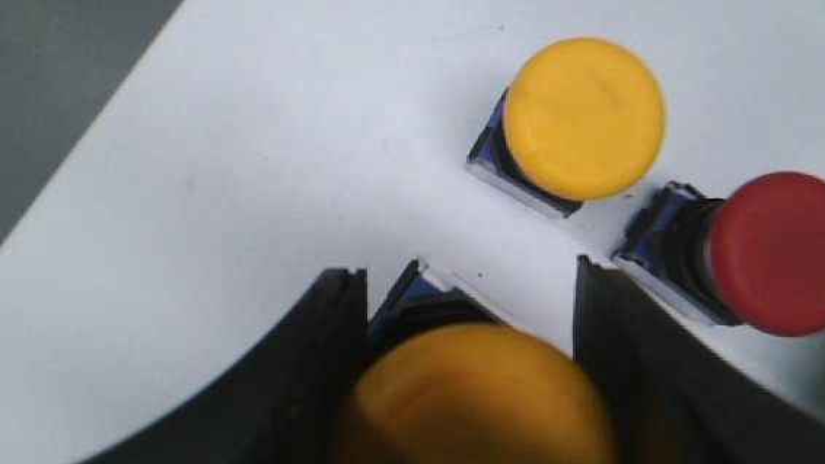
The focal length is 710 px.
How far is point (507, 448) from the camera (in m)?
0.095
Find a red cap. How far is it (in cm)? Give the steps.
Pixel: (789, 240)
Edge pixels: (789, 172), (789, 334)
Apparent size = 334 − 172 = 162 px
Actual size ≈ 3.7 cm
Distance from the camera = focal length × actual size ÷ apparent size = 710 × 3.7 ÷ 162 = 16.2 cm
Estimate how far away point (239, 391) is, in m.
0.082
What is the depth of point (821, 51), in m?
0.254
